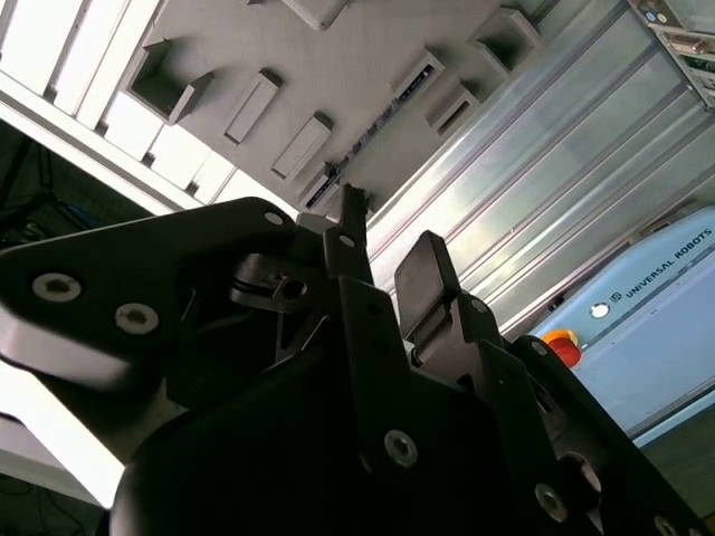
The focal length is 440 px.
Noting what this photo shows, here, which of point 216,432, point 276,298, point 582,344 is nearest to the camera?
point 216,432

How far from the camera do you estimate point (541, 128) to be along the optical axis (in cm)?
33.9

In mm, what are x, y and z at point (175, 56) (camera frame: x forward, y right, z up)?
(308, -127, 147)

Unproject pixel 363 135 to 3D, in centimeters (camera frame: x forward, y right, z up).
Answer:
(33.6, 0.6, 9.9)

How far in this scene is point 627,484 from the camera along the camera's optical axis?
87mm

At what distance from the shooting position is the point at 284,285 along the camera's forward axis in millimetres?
105

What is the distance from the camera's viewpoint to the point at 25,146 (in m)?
1.034

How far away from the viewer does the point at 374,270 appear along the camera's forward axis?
1.356 feet

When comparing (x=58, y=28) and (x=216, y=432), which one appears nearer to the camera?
(x=216, y=432)

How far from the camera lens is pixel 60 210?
112.5 centimetres

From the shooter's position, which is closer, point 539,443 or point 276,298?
point 539,443

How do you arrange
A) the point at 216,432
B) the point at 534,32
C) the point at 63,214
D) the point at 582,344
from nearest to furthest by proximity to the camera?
the point at 216,432 < the point at 534,32 < the point at 582,344 < the point at 63,214

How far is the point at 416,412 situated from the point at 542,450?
0.026m

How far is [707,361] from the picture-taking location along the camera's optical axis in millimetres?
431

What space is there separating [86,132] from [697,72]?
44.1 cm

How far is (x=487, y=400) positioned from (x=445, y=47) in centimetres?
28.1

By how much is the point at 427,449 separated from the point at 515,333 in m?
0.409

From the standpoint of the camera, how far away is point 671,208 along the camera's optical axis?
374mm

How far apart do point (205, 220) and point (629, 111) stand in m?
0.352

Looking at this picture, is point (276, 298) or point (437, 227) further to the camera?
point (437, 227)

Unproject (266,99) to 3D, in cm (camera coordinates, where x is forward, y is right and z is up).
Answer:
(31.4, -6.4, 11.8)

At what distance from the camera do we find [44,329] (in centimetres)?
6.0

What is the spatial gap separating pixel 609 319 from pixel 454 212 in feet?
0.572
